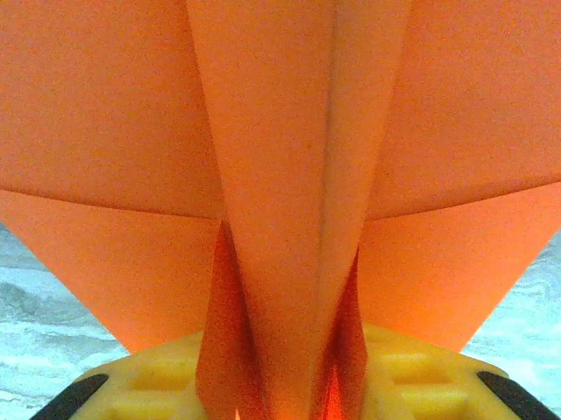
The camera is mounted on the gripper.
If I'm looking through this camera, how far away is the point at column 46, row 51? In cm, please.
~6.9cm.
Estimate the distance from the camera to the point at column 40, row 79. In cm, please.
~7.1cm.
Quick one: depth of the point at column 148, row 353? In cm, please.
~7.1cm.
